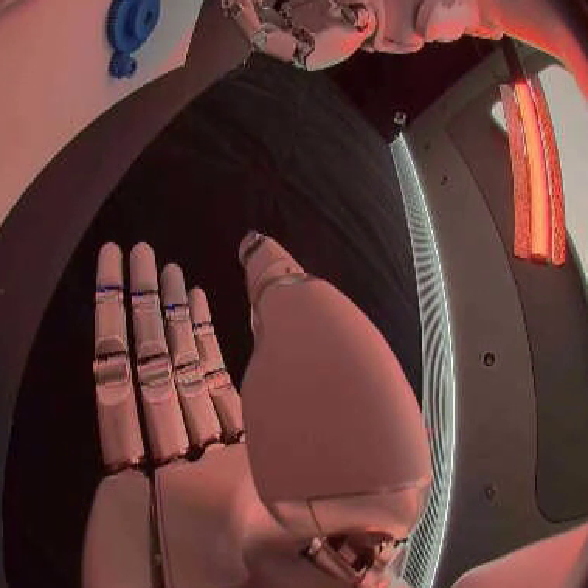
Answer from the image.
Seen from the camera, the surface at x=110, y=172 lies at a depth of 0.19 m.
Between the surface at x=391, y=183 and the surface at x=301, y=104, the one closer to the camera is the surface at x=301, y=104.
Measured point to point, the surface at x=106, y=171 and the surface at x=368, y=221 are 1.39 m apart.
The image puts the surface at x=370, y=163 at a depth of 1.66 m.
In the comparison between the surface at x=106, y=171 and the surface at x=363, y=208, the closer to the camera is the surface at x=106, y=171.
Along the camera's viewing axis, the surface at x=368, y=221 is 1.33 m out.
